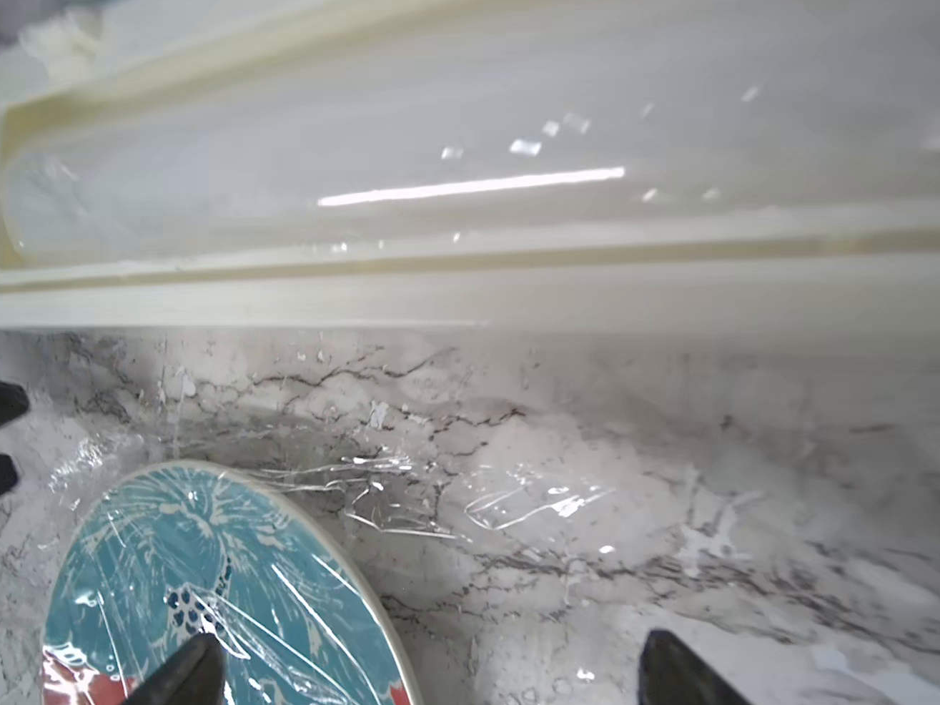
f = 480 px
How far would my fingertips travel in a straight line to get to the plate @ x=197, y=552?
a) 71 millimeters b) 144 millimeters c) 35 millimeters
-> b)
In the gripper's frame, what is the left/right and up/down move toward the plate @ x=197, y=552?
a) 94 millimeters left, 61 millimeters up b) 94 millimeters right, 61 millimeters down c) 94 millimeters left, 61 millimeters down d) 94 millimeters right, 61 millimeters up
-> c)
